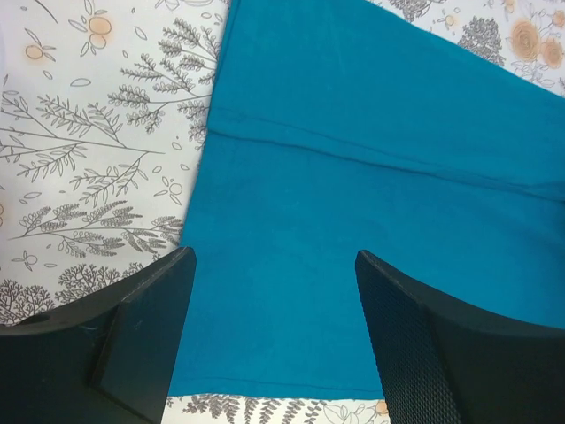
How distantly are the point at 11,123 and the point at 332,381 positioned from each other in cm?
29.0

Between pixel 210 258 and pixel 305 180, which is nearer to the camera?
pixel 210 258

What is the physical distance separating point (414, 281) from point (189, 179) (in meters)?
0.175

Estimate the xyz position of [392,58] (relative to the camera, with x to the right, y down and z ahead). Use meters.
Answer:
(0.093, -0.129, 0.293)

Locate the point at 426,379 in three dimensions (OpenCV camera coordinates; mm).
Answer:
(33, 38, 79)

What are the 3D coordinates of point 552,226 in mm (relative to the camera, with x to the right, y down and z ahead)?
(284, 15, 367)

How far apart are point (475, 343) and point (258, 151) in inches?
8.38

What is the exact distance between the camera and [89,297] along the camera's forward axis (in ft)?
0.296

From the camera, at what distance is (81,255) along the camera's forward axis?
217 mm

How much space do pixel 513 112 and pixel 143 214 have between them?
35.2 cm

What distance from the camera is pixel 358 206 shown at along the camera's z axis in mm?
286

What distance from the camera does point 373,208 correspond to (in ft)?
0.956

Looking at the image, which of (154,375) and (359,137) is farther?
(359,137)

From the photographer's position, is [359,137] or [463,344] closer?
[463,344]

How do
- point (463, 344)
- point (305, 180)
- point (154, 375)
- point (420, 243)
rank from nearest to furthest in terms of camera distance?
1. point (463, 344)
2. point (154, 375)
3. point (305, 180)
4. point (420, 243)

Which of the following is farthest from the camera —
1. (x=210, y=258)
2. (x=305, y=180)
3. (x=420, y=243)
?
(x=420, y=243)

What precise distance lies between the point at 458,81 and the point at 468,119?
1.38 inches

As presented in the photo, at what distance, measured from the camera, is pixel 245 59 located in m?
0.250

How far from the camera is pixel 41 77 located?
207 millimetres

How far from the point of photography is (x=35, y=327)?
0.210ft

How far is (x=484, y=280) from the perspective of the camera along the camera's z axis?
33.6 cm

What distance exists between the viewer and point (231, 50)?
24.7 cm

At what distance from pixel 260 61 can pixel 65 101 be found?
0.133m
